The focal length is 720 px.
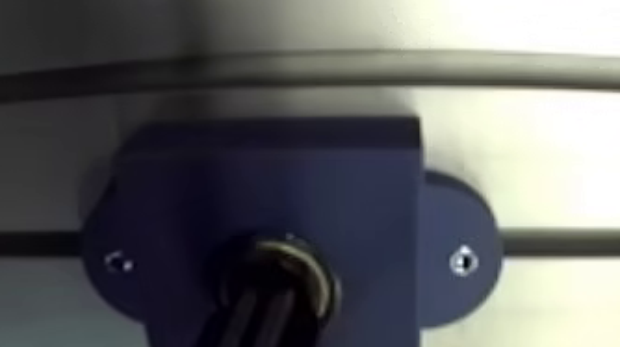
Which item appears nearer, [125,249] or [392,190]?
[392,190]

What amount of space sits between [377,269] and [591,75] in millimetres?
78

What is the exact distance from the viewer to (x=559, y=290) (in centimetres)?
19.7

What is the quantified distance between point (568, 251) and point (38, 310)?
0.169 meters

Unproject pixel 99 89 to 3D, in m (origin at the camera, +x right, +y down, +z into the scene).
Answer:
(-0.059, -0.024, 0.193)

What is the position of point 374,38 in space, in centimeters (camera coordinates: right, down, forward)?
(1.6, -3.4, 17.6)

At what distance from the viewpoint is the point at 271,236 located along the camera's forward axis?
0.560 ft

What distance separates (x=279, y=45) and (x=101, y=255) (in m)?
0.078

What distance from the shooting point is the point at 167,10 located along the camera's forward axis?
179mm

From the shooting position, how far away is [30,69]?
18.9 cm

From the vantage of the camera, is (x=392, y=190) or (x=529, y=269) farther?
(x=529, y=269)

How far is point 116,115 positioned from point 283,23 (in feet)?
0.175

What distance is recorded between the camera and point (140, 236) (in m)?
0.176

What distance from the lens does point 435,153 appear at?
0.186 metres

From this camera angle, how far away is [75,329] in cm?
22.1

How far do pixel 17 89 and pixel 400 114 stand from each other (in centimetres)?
11.2

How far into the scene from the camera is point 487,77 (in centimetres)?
18.3

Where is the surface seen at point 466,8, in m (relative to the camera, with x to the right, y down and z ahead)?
(0.038, -0.041, 0.170)

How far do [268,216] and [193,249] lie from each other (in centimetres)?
2.2

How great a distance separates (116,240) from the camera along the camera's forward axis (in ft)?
0.643
